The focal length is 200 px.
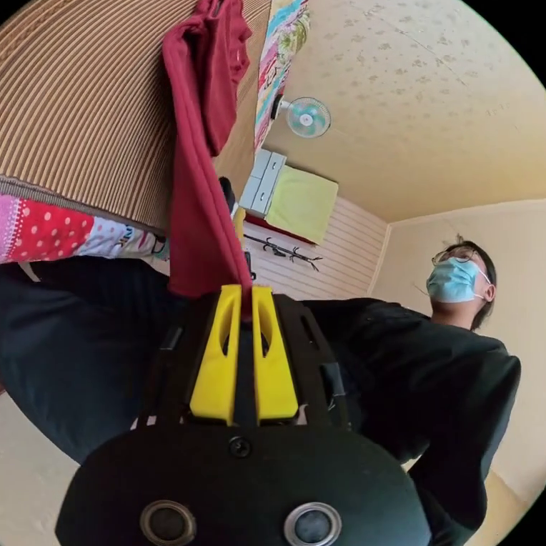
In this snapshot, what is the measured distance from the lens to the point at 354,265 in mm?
3011

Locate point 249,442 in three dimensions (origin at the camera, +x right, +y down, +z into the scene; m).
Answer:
(-0.005, 0.047, 0.043)

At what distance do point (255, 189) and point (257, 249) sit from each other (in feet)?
2.580

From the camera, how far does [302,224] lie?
2540mm

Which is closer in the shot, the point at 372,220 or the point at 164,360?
the point at 164,360

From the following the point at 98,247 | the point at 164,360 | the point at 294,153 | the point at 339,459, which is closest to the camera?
the point at 339,459

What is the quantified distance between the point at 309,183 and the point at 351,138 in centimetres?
89.4

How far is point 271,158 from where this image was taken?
2.236m

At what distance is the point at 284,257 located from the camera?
8.940 ft

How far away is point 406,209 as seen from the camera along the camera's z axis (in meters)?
2.401

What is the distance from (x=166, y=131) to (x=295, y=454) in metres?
0.396

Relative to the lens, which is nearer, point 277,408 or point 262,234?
point 277,408

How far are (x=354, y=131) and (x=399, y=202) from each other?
1261 millimetres

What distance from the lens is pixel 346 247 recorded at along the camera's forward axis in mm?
2949

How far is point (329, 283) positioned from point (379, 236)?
1181 millimetres

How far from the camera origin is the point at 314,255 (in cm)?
284.6

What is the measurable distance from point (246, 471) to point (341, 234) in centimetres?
311.2

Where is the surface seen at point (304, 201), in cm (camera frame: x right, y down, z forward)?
(41.8, -92.0, 249.7)

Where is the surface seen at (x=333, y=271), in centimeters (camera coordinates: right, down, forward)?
(90.4, -2.5, 294.7)

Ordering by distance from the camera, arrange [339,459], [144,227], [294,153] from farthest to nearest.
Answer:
[294,153]
[144,227]
[339,459]

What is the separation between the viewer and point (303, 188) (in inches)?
97.23

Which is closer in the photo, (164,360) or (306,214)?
(164,360)

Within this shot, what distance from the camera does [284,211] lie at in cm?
247.4
